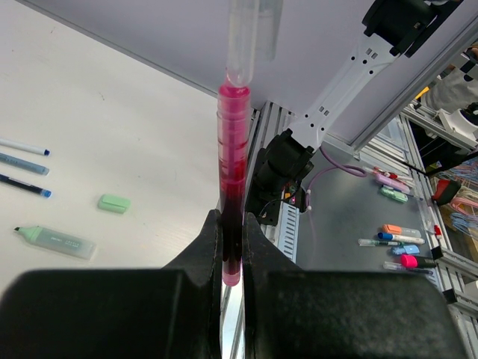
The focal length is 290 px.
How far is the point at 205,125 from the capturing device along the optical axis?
26.33 inches

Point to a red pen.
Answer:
(233, 150)

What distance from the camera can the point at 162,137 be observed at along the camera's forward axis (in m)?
0.594

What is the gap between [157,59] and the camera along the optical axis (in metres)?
0.800

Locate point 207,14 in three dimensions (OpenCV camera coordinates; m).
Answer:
(-0.079, -0.404, 0.697)

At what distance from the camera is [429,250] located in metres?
0.714

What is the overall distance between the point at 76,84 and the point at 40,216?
0.305 m

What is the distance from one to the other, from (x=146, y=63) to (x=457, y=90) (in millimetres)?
1289

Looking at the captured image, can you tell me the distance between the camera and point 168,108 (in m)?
0.653

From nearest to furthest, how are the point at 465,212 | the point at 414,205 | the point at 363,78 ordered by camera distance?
the point at 363,78, the point at 414,205, the point at 465,212

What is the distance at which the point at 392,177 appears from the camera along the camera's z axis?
0.826 meters

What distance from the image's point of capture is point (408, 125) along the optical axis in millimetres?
1135

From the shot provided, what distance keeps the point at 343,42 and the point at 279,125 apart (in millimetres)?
246

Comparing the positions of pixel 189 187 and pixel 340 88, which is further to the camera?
pixel 189 187

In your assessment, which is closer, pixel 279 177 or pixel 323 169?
pixel 279 177

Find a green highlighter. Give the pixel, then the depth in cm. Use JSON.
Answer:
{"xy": [56, 241], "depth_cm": 39.6}

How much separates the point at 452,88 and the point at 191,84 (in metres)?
1.174

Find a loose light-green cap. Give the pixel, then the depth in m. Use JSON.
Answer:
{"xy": [114, 202], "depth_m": 0.454}

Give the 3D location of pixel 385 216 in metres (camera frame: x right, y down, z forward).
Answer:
(0.366, 0.088, 0.727)

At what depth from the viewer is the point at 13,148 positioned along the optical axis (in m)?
0.455
